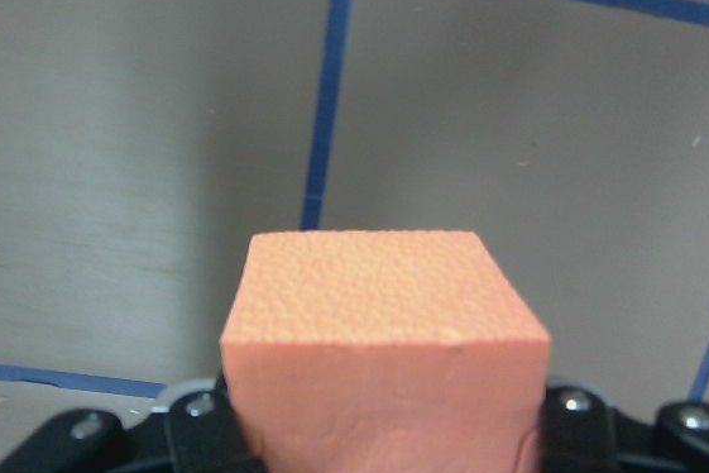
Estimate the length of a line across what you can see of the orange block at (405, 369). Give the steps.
True span ≈ 5.9 cm
Opposite edges: (224, 369), (546, 369)
Apparent span = 546 - 224 = 322 px
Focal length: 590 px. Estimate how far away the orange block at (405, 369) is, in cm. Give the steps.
Distance from the camera = focal length × true span / apparent span = 590 × 5.9 / 322 = 10.8 cm
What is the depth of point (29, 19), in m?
0.260
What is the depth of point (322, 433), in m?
0.113
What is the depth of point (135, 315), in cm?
30.7
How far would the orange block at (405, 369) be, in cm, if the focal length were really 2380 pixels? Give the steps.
Distance from the camera = focal length × true span / apparent span = 2380 × 5.9 / 322 = 43.6 cm
